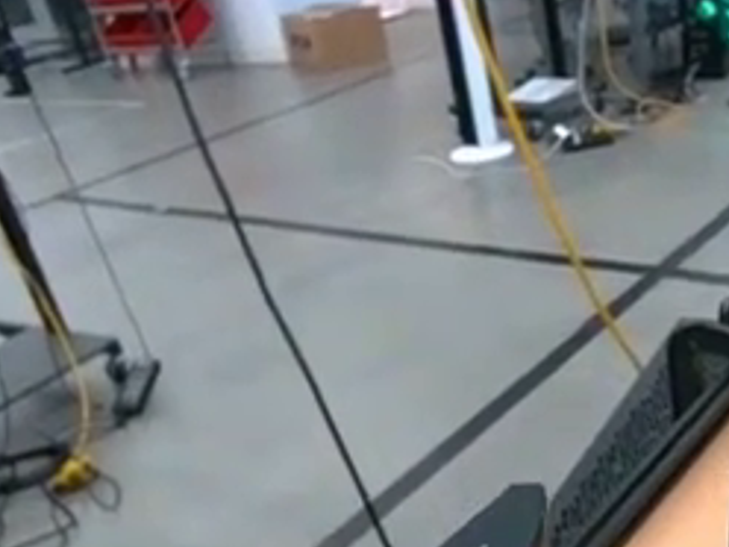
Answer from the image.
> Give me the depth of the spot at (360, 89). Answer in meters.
About 6.163 m.
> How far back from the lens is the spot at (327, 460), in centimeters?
About 241.9 cm.
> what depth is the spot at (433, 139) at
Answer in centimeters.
About 492.4 cm.
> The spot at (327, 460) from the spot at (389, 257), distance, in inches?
About 50.9 in.
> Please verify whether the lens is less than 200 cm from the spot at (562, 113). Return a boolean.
False
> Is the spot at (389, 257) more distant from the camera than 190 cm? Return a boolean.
True
